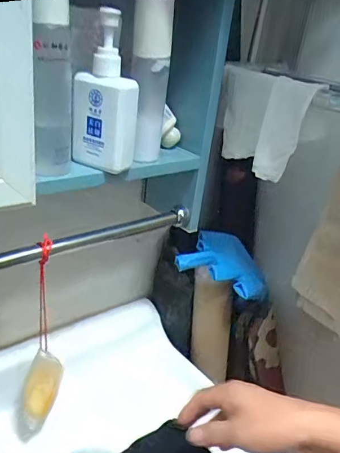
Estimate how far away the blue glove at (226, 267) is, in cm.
67.7
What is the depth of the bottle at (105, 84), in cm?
43.2
